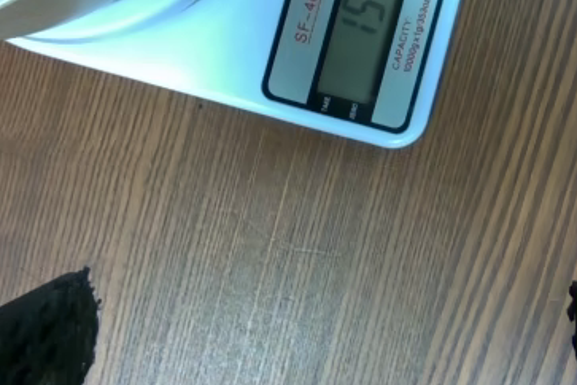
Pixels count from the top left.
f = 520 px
What's the forward offset of the small white rectangular scale near (309, 42) from the fingertips along the tool axis, in mm? -> 110
What's the forward offset of the display from the fingertips along the tool axis, in mm? -> 113
The small white rectangular scale near (309, 42), left of the hand or right of it? -> left
How much lateral travel brings the tool tip in line with the display, in mm? Use signs: + is right. -> 6
Find how much the small white rectangular scale near (309, 42) is above or below the end effector axis, per the wrist camera. I need it in mm. Count down as positive. -> -16
